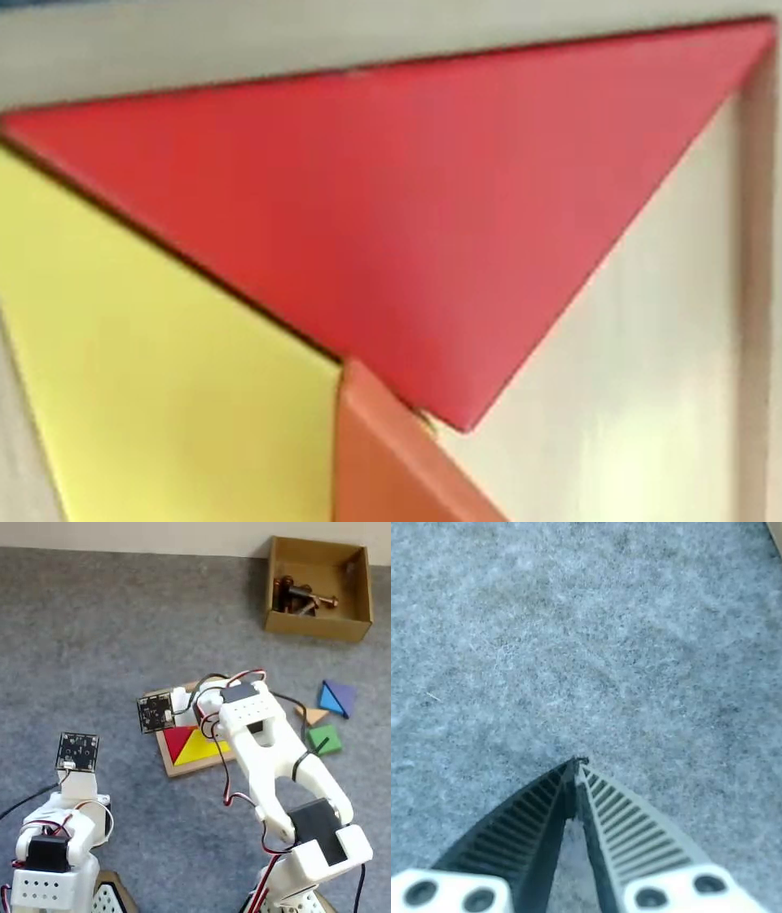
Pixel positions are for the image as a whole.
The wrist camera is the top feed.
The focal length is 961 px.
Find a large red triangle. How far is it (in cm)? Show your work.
Pixel: (419, 214)
Endpoints: (384, 67), (427, 414)
Size in the image = sqrt((427 - 384)^2 + (414 - 67)^2) = 350 px
Actual size ≈ 4.5 cm
Distance from the camera = focal length * actual size / size in the image = 961 * 4.5 / 350 = 12.4 cm
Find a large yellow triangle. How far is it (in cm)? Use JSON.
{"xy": [163, 450], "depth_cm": 12.4}
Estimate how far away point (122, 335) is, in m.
0.117
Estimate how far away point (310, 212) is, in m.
0.118
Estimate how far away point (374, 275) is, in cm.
12.3
